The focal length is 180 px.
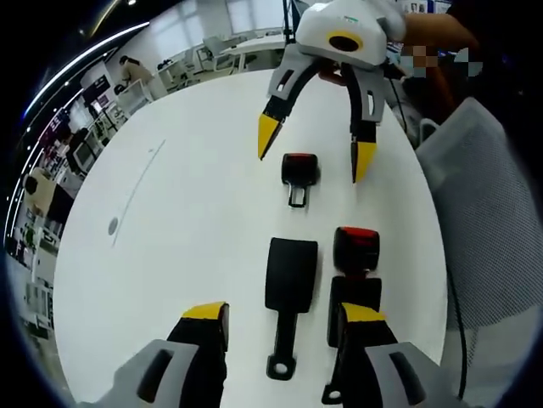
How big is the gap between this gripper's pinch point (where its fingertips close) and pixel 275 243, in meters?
0.073

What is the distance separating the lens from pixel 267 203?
23.9 cm

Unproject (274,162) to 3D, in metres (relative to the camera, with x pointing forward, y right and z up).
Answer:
(0.271, -0.008, 0.084)

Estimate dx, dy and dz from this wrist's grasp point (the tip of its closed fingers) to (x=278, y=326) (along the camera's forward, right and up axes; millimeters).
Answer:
(47, -5, -55)

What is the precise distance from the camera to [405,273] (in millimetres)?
179

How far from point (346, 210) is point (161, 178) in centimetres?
32.6

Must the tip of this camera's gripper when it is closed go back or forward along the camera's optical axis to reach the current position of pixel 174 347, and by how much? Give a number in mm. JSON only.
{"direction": "back", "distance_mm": 64}

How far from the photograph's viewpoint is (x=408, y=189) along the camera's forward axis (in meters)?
0.230

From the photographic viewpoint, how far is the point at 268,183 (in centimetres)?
25.4

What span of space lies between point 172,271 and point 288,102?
25.0 cm

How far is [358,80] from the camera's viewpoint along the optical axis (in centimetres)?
13.1

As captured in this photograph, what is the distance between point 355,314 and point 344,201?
17.2cm

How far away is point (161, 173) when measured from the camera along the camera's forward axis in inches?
11.55

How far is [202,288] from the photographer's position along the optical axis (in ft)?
0.642

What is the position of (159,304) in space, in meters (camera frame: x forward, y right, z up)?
(0.187, -0.165, -0.120)

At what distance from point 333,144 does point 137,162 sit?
44.7 cm

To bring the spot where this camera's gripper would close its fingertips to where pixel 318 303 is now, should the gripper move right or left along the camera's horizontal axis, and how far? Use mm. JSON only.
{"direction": "right", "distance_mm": 39}

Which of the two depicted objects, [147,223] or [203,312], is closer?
[203,312]

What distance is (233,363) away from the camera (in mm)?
152

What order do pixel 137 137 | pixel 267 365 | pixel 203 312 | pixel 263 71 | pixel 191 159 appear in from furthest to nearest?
pixel 263 71, pixel 137 137, pixel 191 159, pixel 267 365, pixel 203 312

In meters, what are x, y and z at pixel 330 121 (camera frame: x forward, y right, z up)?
(0.310, 0.099, 0.186)

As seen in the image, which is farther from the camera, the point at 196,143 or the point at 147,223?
the point at 196,143

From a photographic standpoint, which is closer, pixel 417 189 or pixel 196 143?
pixel 417 189

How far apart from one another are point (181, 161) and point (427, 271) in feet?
1.460

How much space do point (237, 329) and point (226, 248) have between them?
100mm

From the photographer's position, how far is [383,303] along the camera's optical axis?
0.551 feet

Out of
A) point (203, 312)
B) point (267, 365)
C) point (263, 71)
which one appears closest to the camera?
point (203, 312)
